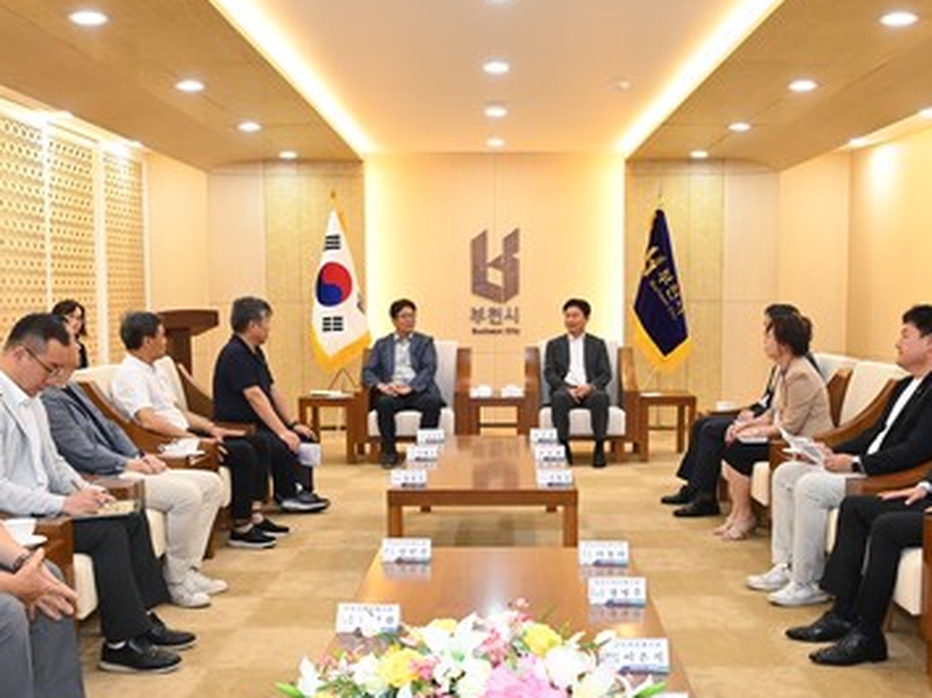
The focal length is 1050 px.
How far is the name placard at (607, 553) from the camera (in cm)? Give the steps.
Endpoints: (577, 553), (630, 553)
True size ≈ 17.1 cm
Size in the image = 630 - 577 = 53 px
Depth = focal length · true size / size in the image = 1050 · 17.1 / 53 = 338.8 cm
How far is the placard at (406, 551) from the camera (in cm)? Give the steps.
Endpoints: (379, 551), (432, 551)
True size ≈ 17.2 cm
Size in the image = 432 - 379 = 53 px
Depth = focal length · true size / size in the image = 1050 · 17.2 / 53 = 340.8 cm
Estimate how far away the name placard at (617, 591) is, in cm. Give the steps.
Endpoints: (587, 590), (647, 590)
True size ≈ 15.6 cm
Size in the image = 647 - 587 = 60 px
Depth = focal length · true size / size in the image = 1050 · 15.6 / 60 = 273.0 cm
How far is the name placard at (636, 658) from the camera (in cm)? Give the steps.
Endpoints: (601, 655), (670, 655)
True size ≈ 16.3 cm
Size in the image = 670 - 601 = 69 px
Depth = focal length · true size / size in the image = 1050 · 16.3 / 69 = 248.0 cm
